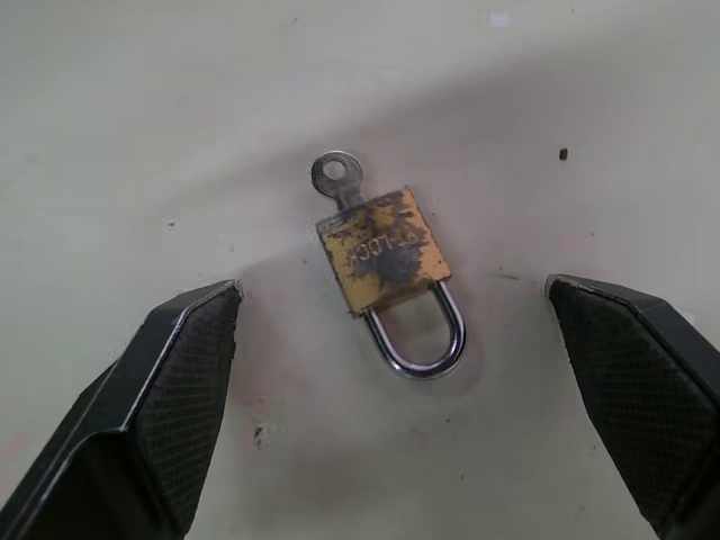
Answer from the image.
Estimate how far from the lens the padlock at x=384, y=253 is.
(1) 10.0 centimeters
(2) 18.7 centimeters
(1)
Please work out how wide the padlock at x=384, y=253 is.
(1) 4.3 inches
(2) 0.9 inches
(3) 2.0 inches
(2)
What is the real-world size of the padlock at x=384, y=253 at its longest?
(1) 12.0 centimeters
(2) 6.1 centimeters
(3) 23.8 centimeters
(2)
